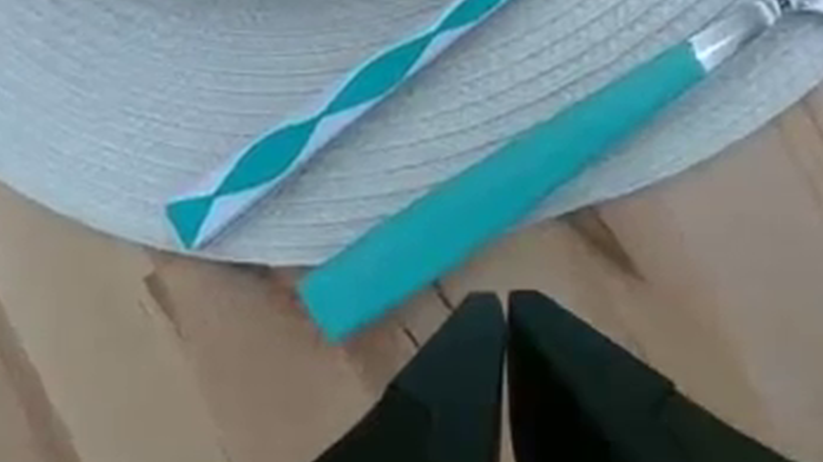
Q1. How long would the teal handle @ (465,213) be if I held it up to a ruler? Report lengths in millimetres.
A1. 110 mm

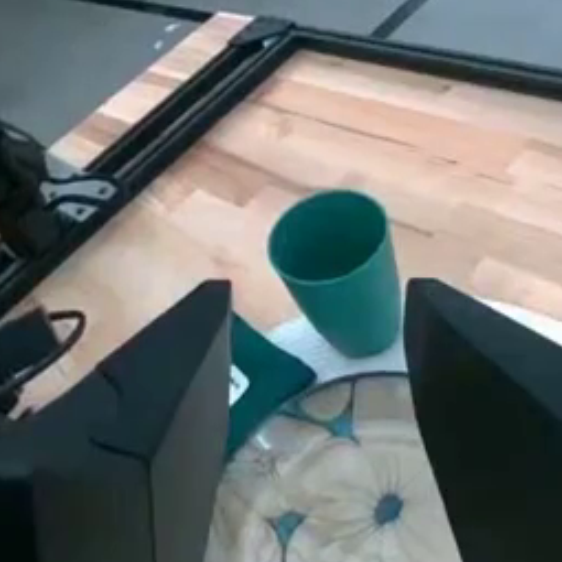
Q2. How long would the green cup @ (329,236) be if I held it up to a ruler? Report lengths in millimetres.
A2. 110 mm

